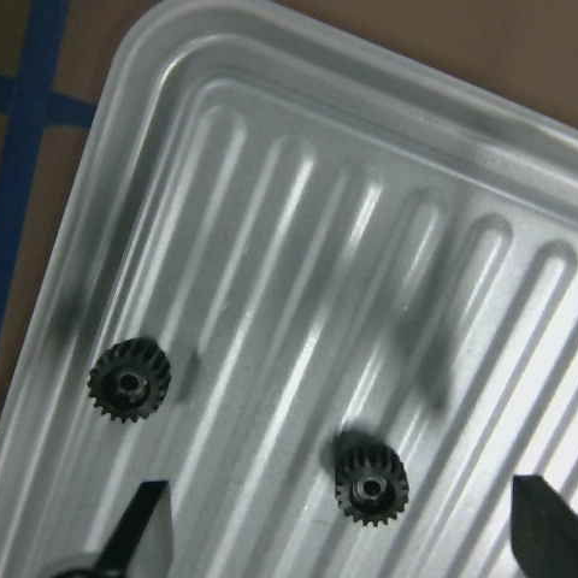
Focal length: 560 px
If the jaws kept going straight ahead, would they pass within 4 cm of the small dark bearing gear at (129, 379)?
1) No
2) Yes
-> 1) No
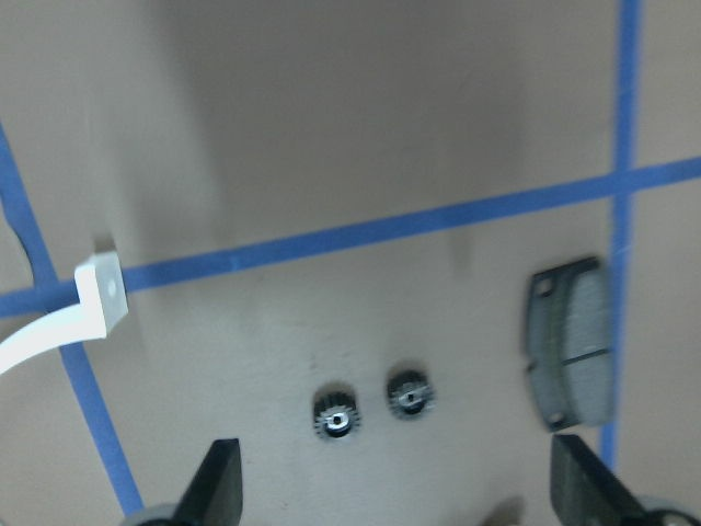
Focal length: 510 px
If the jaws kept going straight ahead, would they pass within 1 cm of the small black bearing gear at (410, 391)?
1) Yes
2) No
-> 2) No
